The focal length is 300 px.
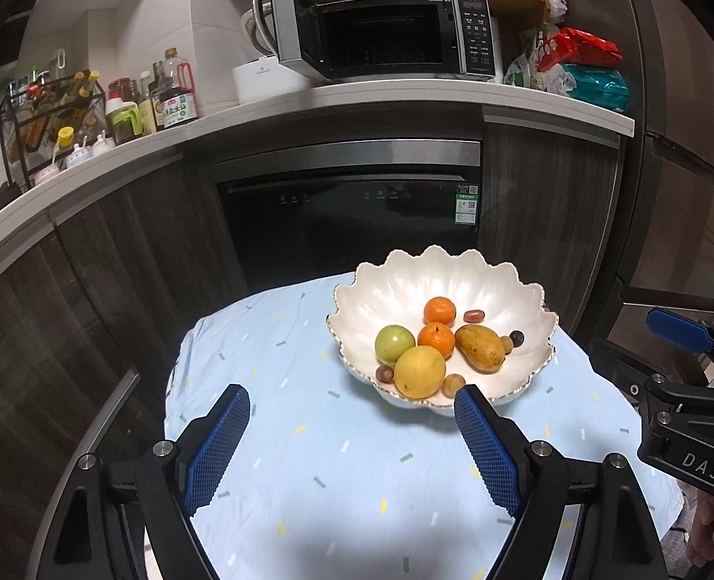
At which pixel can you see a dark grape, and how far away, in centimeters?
[516,338], 34.2 centimeters

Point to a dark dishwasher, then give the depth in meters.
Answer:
[351,220], 0.633 meters

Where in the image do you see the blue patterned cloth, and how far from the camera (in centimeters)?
[331, 463], 26.2 centimeters

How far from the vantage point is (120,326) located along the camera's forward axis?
42.9cm

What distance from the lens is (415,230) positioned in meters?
0.61

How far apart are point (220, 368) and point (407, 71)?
75.7 centimetres

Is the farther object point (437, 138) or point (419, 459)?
point (437, 138)

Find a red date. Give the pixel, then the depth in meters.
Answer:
(473,316), 0.393 meters

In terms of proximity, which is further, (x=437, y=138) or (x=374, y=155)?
(x=374, y=155)

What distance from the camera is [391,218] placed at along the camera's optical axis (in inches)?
24.03

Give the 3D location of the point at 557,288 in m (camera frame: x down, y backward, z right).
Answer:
(-0.010, -0.611, 0.485)

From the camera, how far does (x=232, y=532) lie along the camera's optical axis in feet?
0.64

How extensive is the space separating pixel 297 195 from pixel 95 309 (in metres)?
0.47

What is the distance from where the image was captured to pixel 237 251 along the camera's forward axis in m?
0.74

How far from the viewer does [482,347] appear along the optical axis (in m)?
0.32

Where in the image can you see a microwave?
(390, 30)

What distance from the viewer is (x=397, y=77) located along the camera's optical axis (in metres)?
0.61

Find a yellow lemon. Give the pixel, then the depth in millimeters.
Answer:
(420, 372), 285 millimeters

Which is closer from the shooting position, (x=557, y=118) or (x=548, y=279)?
(x=557, y=118)

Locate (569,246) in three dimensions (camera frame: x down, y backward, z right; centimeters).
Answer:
(-10.4, -54.3, 47.3)

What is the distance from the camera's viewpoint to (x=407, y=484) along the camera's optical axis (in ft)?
0.78

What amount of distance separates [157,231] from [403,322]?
0.52m

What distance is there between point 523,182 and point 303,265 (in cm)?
53.5
